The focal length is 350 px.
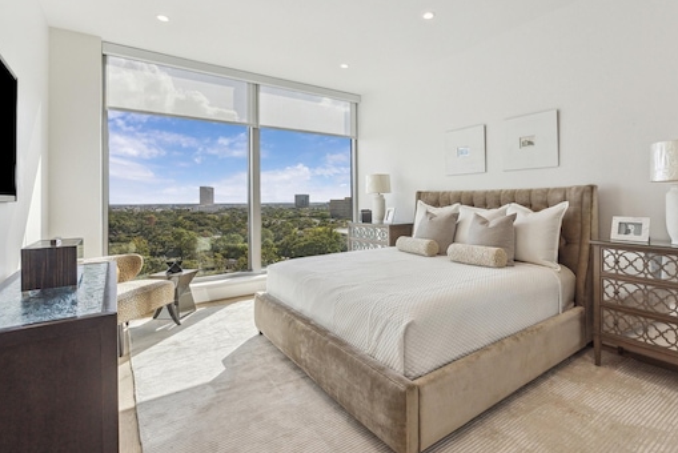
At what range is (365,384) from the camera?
1676 mm

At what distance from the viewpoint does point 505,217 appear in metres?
2.67

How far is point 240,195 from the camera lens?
185 inches

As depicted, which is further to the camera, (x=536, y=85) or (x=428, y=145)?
(x=428, y=145)

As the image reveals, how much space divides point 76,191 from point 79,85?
1.05m

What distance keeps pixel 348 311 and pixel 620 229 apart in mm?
2126

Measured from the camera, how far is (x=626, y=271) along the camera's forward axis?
2214 mm

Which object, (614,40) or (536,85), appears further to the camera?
(536,85)

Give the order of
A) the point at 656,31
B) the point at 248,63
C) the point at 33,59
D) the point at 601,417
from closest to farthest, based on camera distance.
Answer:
the point at 601,417
the point at 656,31
the point at 33,59
the point at 248,63

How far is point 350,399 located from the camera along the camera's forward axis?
5.91 feet

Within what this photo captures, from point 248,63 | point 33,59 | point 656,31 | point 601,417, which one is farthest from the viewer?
point 248,63

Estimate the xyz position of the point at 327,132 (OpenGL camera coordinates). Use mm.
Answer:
(-154, 1434, -5313)

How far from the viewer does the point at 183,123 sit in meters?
4.32

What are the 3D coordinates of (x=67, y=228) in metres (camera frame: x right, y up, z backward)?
(-2.64, -0.02, -3.64)

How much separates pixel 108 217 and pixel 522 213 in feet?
13.9

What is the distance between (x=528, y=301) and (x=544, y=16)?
2700mm

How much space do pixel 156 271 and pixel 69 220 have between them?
97 centimetres

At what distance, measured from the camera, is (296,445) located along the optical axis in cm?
175

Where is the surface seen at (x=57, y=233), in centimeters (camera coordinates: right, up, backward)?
(-270, -7, -361)

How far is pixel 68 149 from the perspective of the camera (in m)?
3.66

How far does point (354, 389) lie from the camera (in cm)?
176

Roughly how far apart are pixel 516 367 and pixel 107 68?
186 inches

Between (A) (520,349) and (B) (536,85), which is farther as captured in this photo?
(B) (536,85)
